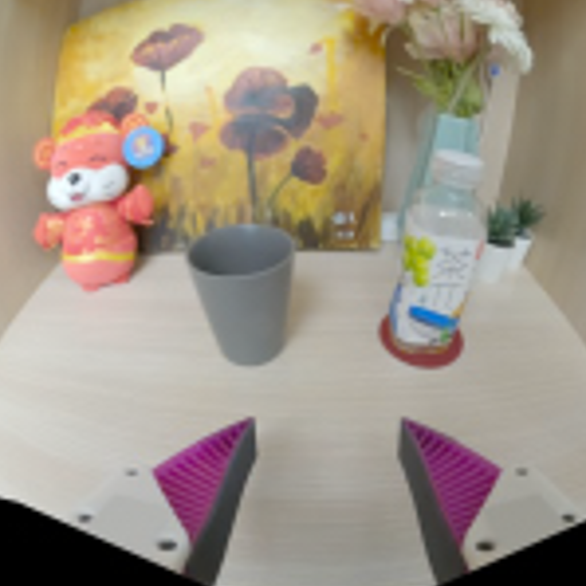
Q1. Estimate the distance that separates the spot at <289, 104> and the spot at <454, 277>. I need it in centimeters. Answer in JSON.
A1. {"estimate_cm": 29.1}

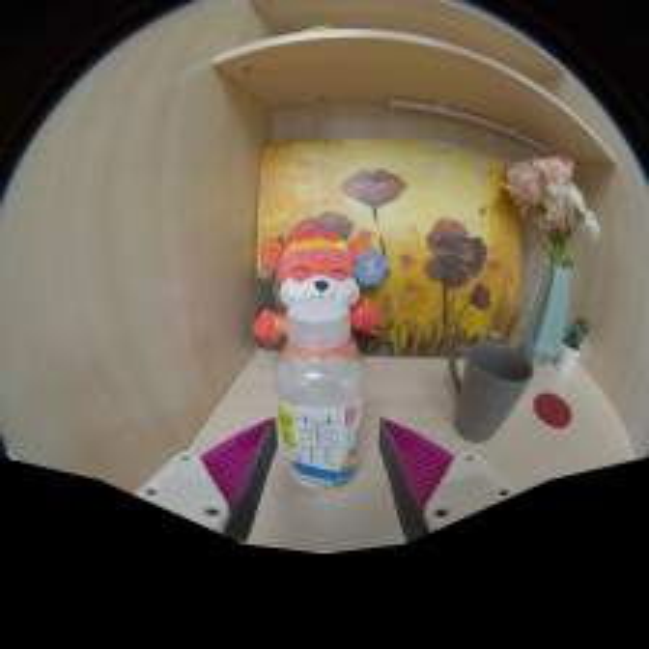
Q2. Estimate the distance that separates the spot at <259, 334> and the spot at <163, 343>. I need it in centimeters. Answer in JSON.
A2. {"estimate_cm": 15.2}

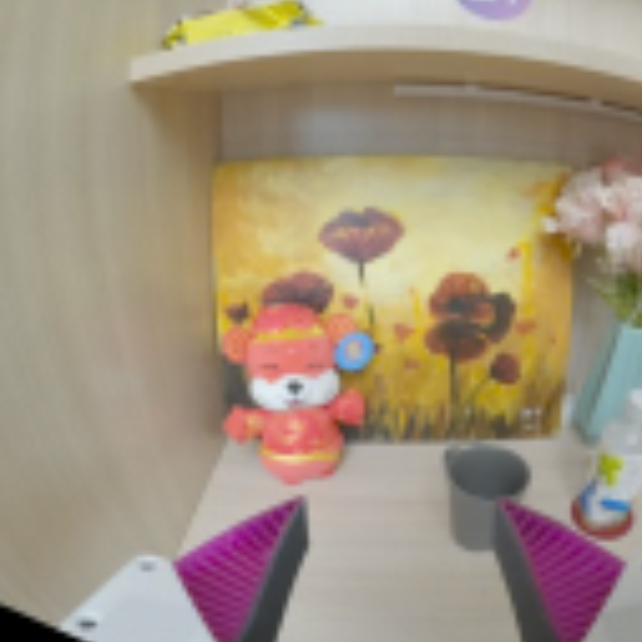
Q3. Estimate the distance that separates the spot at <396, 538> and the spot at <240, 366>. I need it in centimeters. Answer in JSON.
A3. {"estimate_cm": 31.9}

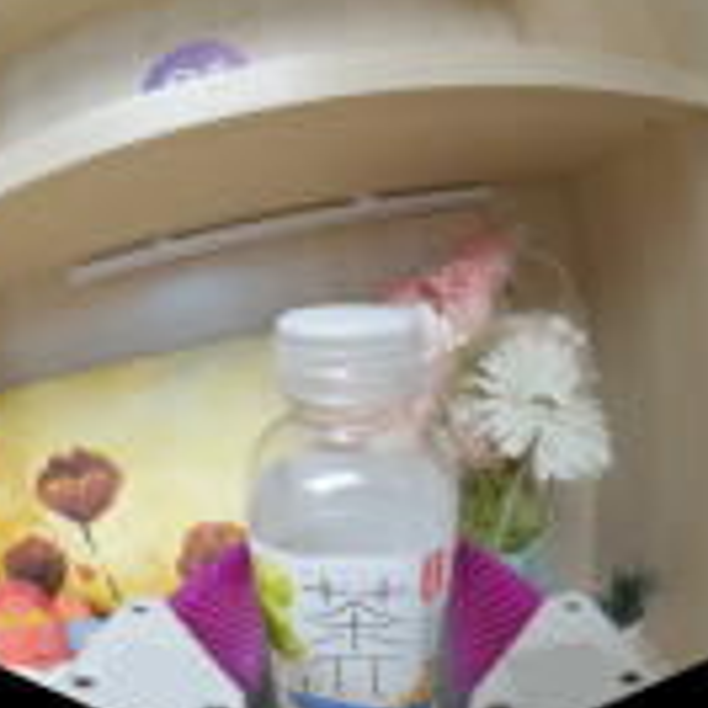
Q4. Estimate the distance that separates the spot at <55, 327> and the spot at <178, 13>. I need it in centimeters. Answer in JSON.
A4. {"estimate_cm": 37.6}

